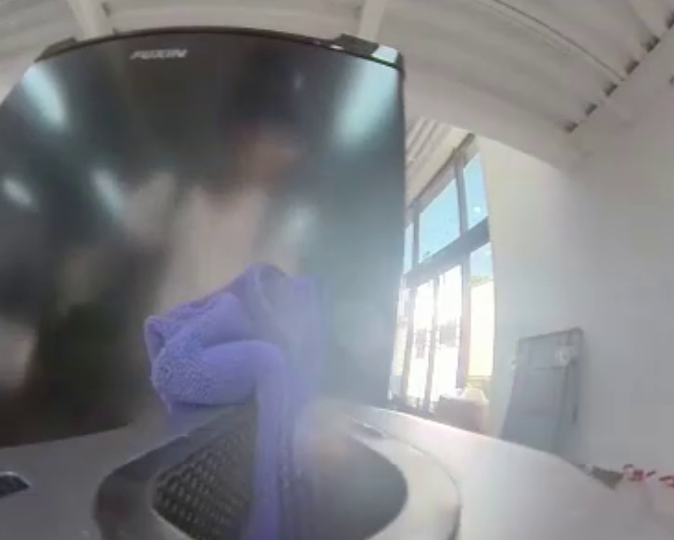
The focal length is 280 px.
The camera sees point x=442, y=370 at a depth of 4.23 m.
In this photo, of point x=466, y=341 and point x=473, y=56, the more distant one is point x=466, y=341.
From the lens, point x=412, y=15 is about 1.41 m away.
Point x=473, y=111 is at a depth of 1.87 m.
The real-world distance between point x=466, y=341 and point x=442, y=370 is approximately 0.73 m.
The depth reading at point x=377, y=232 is 0.17 m.
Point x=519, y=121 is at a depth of 1.97 m.
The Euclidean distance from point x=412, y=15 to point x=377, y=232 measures 2.07 m.
